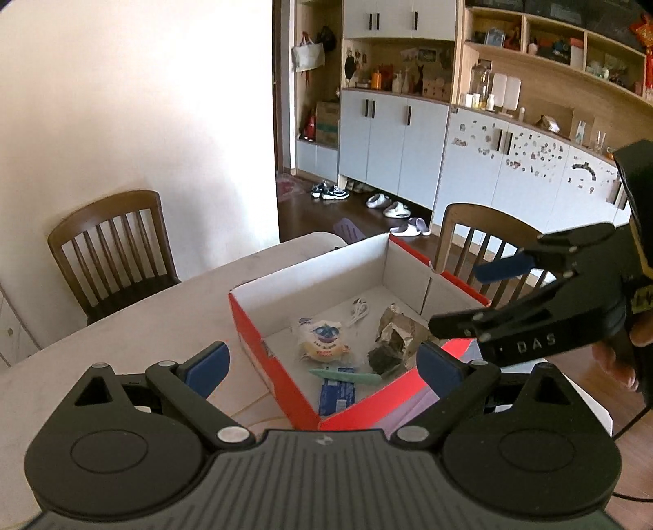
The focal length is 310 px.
1. Tell me the distance from the viewpoint to the surface at column 419, row 309. Use feet. Return JSON.
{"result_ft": 1.6}
2. the depth at the surface at column 364, row 228 (feet)? Return JSON.
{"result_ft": 7.3}
3. I want to know how far the surface at column 388, row 182 is from the surface at column 408, row 157. Use feet. Return JSON.
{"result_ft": 1.0}
